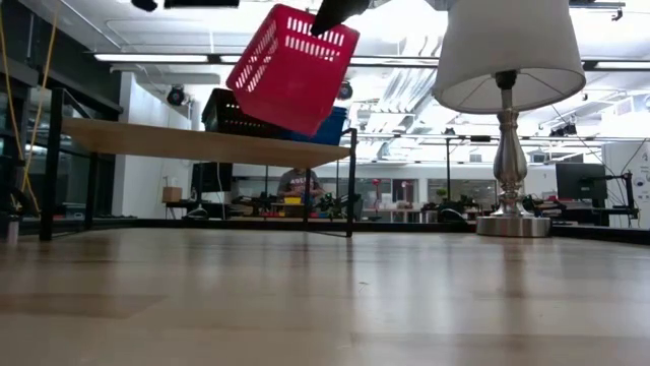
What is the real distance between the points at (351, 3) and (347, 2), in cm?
0.4
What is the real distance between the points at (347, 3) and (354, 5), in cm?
0.7
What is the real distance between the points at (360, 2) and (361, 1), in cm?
0.1
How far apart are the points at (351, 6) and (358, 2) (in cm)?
0.7
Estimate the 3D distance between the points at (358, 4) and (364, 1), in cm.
0.6
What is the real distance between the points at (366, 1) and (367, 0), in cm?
0.1
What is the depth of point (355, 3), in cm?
31.0
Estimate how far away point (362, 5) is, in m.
0.310
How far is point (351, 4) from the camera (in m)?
0.311
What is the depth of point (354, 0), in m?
0.308
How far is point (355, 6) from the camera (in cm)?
31.1
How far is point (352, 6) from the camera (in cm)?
31.2
